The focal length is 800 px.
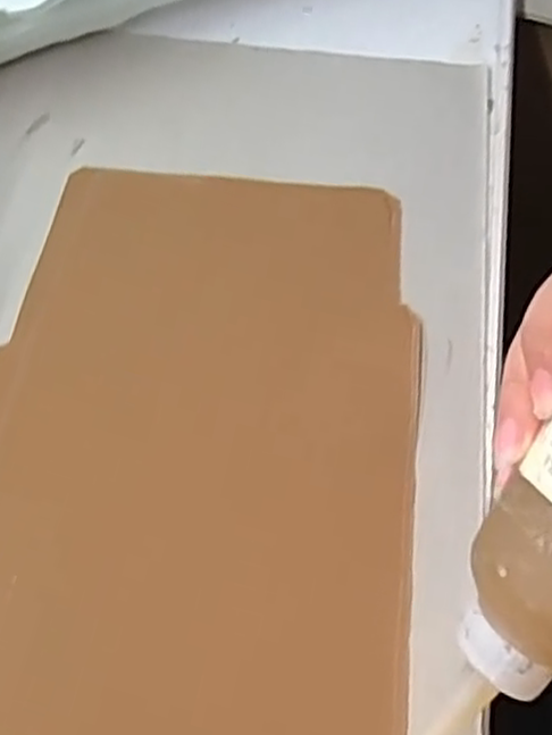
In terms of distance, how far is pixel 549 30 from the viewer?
51.7 centimetres

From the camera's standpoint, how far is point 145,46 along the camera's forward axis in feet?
1.493

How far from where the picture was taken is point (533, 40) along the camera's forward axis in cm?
52.8

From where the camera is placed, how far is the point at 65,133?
42.7 centimetres

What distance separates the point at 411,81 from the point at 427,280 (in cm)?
14.0

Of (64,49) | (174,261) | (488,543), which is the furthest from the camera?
(64,49)

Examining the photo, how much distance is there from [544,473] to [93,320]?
221 millimetres

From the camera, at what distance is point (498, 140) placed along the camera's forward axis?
16.67 inches

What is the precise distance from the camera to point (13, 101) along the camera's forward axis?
0.430 meters

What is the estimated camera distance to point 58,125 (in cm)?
42.8

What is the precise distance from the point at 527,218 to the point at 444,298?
33.1cm

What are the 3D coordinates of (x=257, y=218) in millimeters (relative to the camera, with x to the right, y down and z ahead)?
(-10, -77, 402)

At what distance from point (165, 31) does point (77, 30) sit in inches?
2.04

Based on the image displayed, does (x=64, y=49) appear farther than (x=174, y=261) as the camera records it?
Yes

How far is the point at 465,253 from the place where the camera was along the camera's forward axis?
15.36 inches

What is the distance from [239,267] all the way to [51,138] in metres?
0.134

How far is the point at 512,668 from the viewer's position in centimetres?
25.4

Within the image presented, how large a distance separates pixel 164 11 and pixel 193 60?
0.117ft

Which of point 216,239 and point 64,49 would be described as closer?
point 216,239

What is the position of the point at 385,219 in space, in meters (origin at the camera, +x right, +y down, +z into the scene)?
(0.055, -0.075, 0.399)

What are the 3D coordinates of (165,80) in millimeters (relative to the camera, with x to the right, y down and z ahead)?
(-65, -168, 449)

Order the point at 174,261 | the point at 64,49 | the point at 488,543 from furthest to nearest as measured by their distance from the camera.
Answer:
the point at 64,49
the point at 174,261
the point at 488,543
